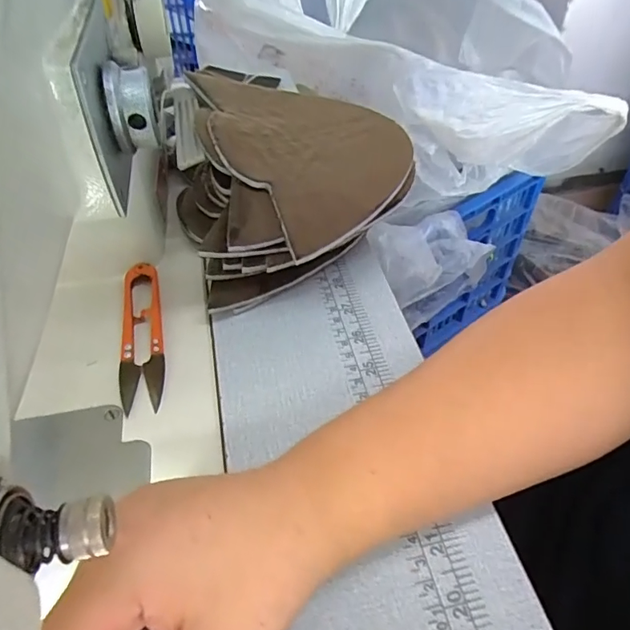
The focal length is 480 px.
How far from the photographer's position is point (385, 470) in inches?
7.55

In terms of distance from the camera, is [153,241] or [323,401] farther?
[153,241]

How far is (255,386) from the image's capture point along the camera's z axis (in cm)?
28.1

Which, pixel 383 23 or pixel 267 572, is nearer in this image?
pixel 267 572

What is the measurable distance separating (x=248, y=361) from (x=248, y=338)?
1.9cm

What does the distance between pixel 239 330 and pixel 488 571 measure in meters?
0.190

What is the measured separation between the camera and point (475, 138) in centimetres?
53.6

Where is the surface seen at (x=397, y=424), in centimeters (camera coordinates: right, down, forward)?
(3.5, 4.6, 20.3)

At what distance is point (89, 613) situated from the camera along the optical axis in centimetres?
14.4

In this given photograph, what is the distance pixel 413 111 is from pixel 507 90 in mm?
107

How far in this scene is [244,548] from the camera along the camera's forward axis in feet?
0.534

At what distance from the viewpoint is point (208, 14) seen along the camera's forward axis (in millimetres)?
628

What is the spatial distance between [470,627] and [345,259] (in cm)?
23.4

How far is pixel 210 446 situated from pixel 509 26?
29.05 inches

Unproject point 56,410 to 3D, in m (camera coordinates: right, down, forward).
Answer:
(-0.144, 0.053, 0.268)

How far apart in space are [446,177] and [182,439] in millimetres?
476

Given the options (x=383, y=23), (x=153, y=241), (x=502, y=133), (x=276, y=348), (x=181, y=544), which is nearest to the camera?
(x=181, y=544)

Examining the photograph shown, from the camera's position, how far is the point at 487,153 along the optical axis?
557 mm

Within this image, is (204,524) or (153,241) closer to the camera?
(204,524)

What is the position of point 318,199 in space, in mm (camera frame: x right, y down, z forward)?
(2, -74, 310)

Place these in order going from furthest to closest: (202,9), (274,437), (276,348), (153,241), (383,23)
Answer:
1. (383,23)
2. (202,9)
3. (153,241)
4. (276,348)
5. (274,437)

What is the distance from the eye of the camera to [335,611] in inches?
8.06

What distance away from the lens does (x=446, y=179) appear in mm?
598
